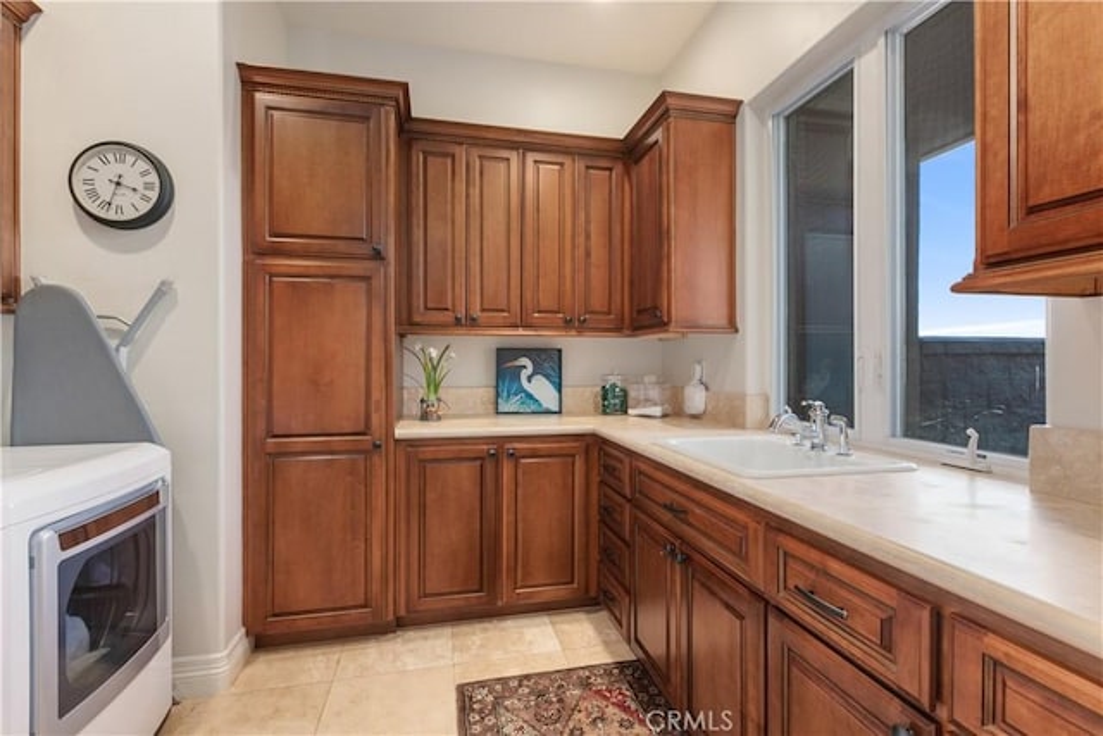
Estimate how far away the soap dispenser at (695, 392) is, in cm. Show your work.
Edges: (699, 361), (693, 417)
True span ≈ 30.1 cm
Span in pixels = √((699 - 693)² + (417 - 361)²) = 56 px
Focal length ≈ 520 px
Distance from the camera = focal length × true span / span in pixels = 520 × 30.1 / 56 = 279.5 cm
